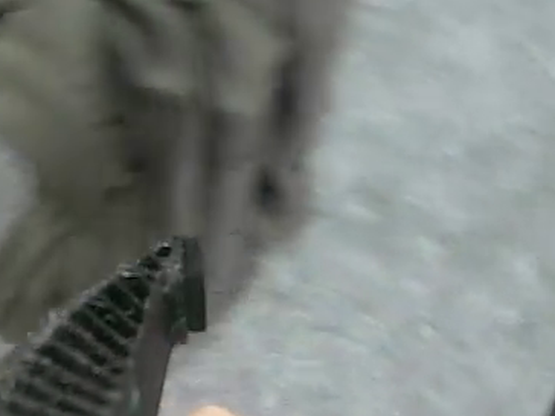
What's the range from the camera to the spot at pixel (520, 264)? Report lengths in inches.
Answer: 10.7 inches
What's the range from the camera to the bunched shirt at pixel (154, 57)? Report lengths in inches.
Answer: 9.8 inches
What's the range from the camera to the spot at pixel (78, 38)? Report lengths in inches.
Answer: 9.6 inches
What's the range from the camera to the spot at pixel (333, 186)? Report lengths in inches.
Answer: 10.4 inches
